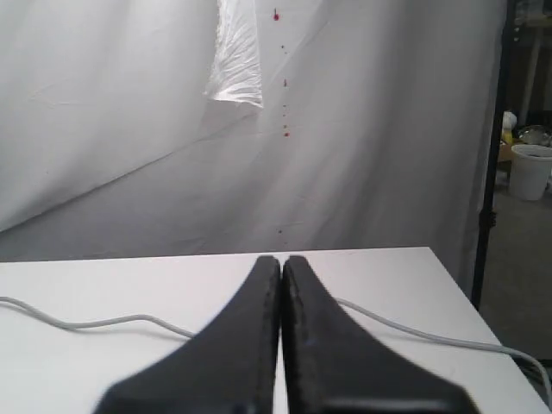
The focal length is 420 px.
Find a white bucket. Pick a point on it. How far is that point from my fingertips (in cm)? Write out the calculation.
Where the fingertips would meet: at (280, 309), depth ≈ 12.0 cm
White bucket: at (531, 166), depth ≈ 278.1 cm
Ahead = object depth - fingertip depth = 278.1 - 12.0 = 266.1 cm
Right of the fingertips ≈ 166.1 cm
Down from the fingertips ≈ -18.9 cm
Total distance = sqrt(ahead^2 + right^2 + down^2) = sqrt(266.1^2 + 166.1^2 + (-18.9)^2) = 314.3 cm
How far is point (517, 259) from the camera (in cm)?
218.9
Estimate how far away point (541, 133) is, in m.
3.286
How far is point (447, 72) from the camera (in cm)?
95.1
